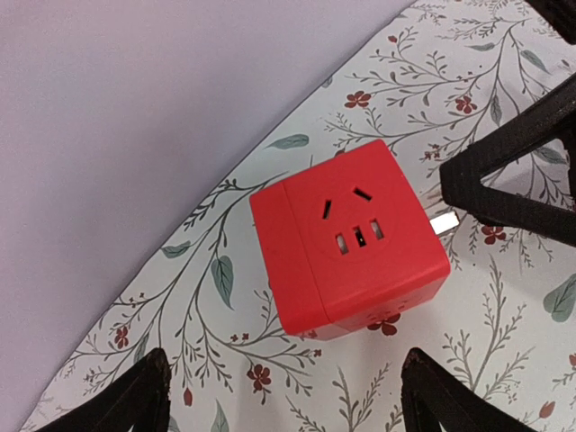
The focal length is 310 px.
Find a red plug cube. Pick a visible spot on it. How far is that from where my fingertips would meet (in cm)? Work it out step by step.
Where the fingertips would meet: at (286, 370), depth ≈ 9.3 cm
Red plug cube: at (353, 251), depth ≈ 9.7 cm
Ahead = object depth − fingertip depth = 9.7 − 9.3 = 0.4 cm
Right of the fingertips ≈ 2.2 cm
Down from the fingertips ≈ -4.0 cm
Distance = √(ahead² + right² + down²) = √(0.4² + 2.2² + (-4.0)²) = 4.6 cm
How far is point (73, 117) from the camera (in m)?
0.124
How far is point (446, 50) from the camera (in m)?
0.196
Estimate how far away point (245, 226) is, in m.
0.188
